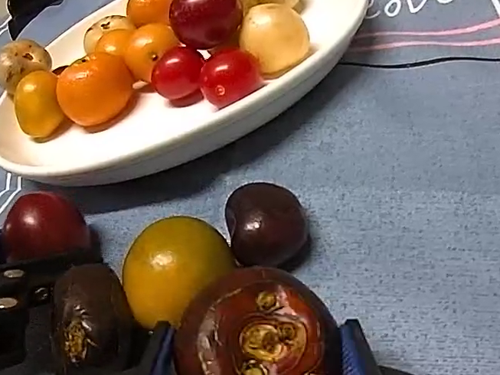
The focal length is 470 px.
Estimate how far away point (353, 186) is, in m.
0.18
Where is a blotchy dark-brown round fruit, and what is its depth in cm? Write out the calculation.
Location: (256, 342)
Opposite edges: (174, 350), (339, 350)
Span in the image = 339 − 174 = 165 px
Actual span ≈ 3.9 cm
Distance from the camera = focal length × actual span ÷ span in the image = 470 × 3.9 ÷ 165 = 11.1 cm
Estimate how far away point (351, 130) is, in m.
0.20
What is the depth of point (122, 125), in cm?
26.3
